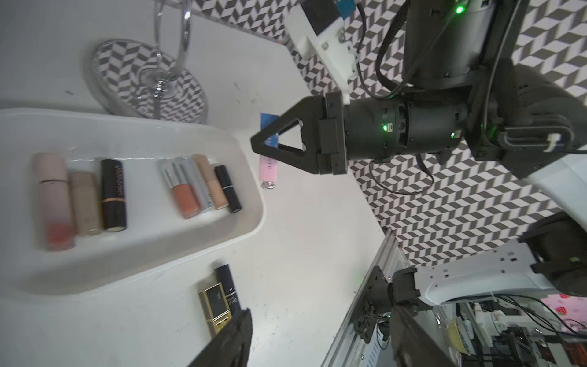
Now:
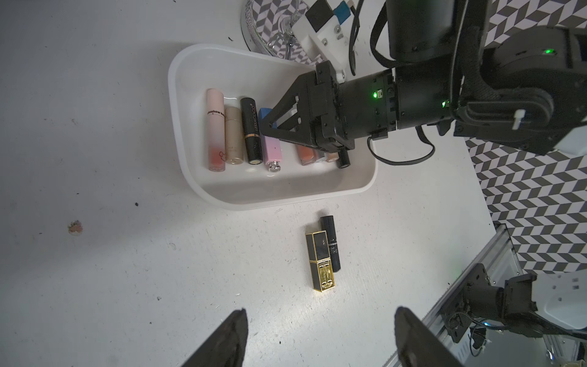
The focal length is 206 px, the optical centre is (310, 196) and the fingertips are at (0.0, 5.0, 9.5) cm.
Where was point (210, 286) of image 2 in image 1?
out of view
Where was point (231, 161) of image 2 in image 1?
[85, 234]
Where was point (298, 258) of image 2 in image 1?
[191, 322]
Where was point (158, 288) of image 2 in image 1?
out of view
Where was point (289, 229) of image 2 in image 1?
[176, 293]
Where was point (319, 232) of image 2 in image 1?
[213, 286]
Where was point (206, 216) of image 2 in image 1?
[42, 313]
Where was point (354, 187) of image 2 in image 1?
[247, 231]
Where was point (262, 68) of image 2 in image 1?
[116, 128]
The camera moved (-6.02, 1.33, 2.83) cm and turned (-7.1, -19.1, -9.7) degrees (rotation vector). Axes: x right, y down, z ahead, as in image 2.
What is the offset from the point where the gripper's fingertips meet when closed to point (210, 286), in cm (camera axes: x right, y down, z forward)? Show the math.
Same point in image 1: out of view, so can't triangulate
Depth by eye ≈ 23.6 cm
Right of the camera ≈ -11.6 cm
Down from the camera ≈ 9.7 cm
From the fingertips = (right, down, depth) - fingertips = (-11.6, 9.7, 23.6) - (0.0, 5.0, 9.5) = (-11.6, 4.7, 14.1) cm
Would closing now pinch that exact spot? no
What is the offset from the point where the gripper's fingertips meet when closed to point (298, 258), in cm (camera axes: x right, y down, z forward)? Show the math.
Same point in image 1: (191, 322)
Lens distortion: small
Without the rotation = (191, 322) rotated by (7.1, 19.1, 9.7) degrees = (260, 264)
Parallax in x = 260 - 298 = -38 px
Pixels from centre = 260 - 310 = -50 px
Depth = (focal length · move right - pixels from centre · move ahead) / parallax = (206 · (-6.02) - (-50) · 2.83) / (-38) = (-1240.12 - (-141.5)) / (-38) = -1098.62 / (-38) = 28.9 cm
Right of the camera ≈ -1.8 cm
Down from the camera ≈ 8.1 cm
From the fingertips = (right, down, depth) - fingertips = (-1.8, 8.1, 28.9) - (0.0, 5.0, 9.5) = (-1.8, 3.1, 19.4) cm
Would closing now pinch that exact spot? no
